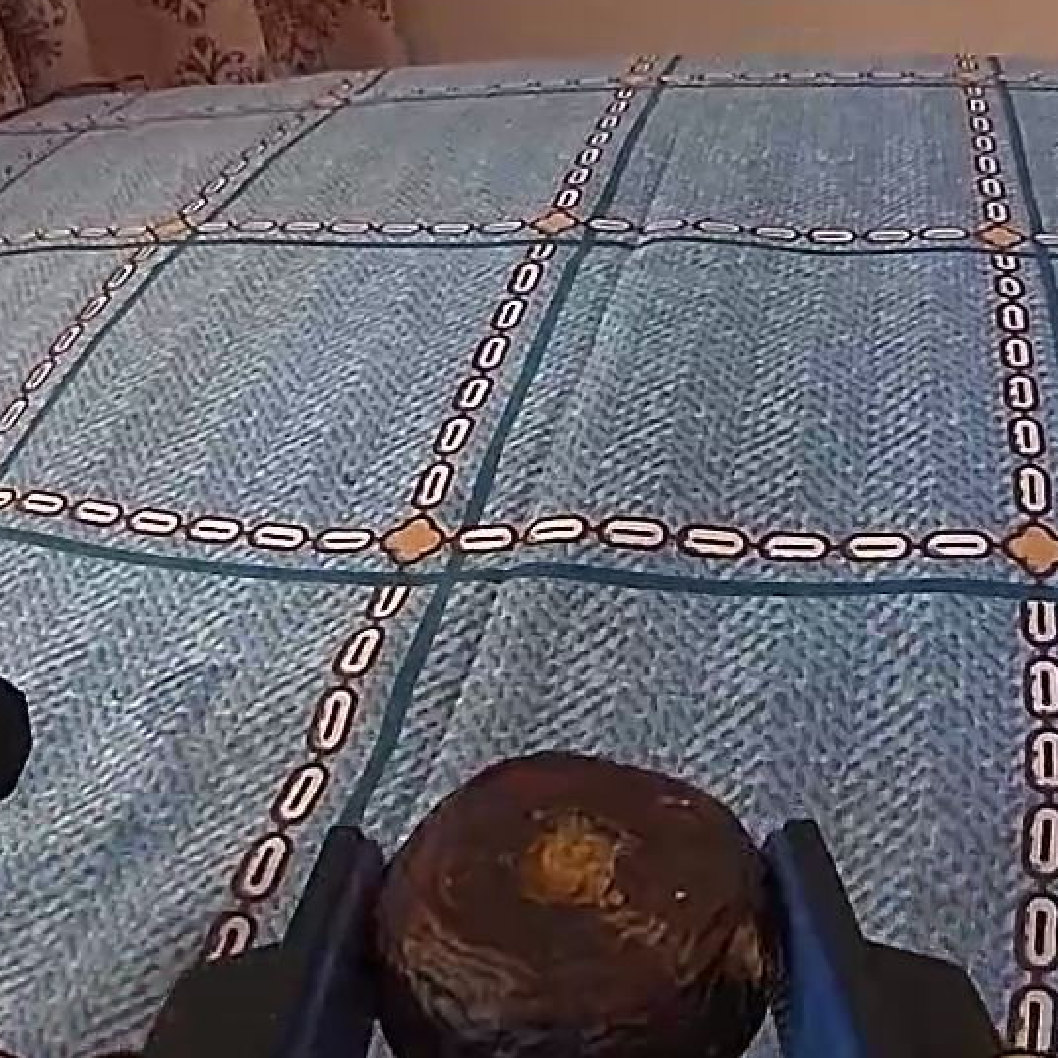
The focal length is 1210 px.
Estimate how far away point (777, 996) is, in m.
0.108
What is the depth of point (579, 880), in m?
0.109
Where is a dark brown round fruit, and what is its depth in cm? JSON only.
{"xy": [567, 915], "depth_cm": 10.7}
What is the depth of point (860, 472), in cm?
24.8
